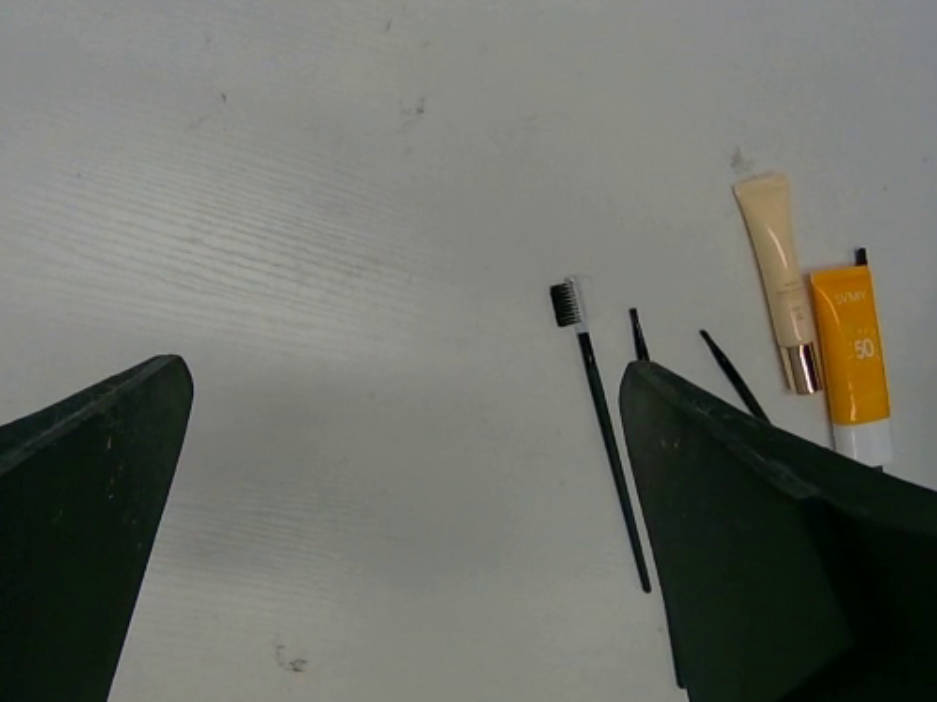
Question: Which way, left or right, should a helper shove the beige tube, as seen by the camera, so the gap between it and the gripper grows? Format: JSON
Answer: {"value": "right"}

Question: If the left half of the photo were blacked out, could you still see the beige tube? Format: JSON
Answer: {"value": "yes"}

